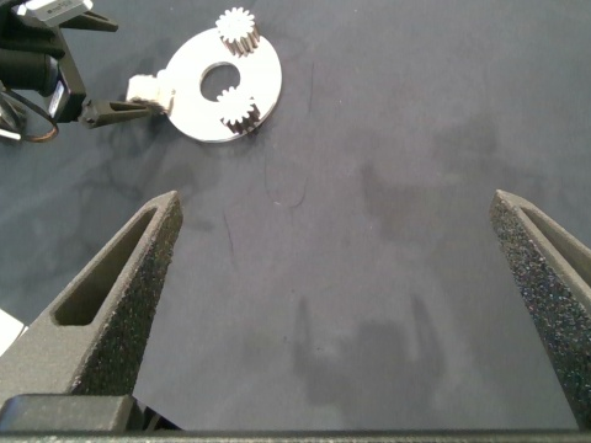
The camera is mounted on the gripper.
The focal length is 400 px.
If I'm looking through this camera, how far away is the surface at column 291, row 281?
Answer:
around 38.6 cm
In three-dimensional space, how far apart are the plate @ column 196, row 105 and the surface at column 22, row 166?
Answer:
around 22.8 cm
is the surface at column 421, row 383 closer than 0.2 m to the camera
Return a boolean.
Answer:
false
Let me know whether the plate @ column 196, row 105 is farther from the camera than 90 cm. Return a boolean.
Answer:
false
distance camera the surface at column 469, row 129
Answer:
around 38.5 cm
